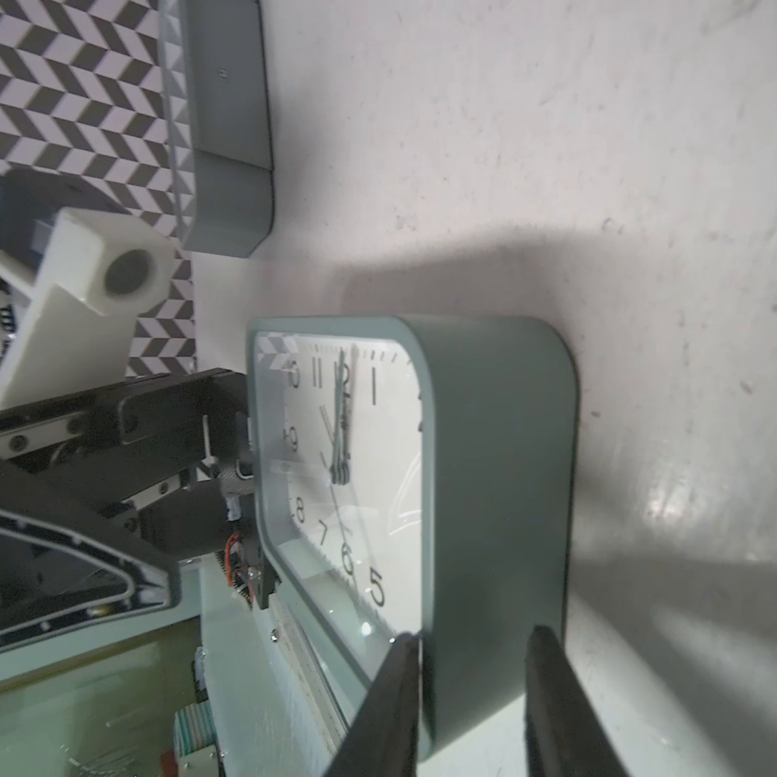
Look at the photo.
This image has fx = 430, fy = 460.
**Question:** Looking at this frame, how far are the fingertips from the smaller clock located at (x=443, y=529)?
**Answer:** 27 millimeters away.

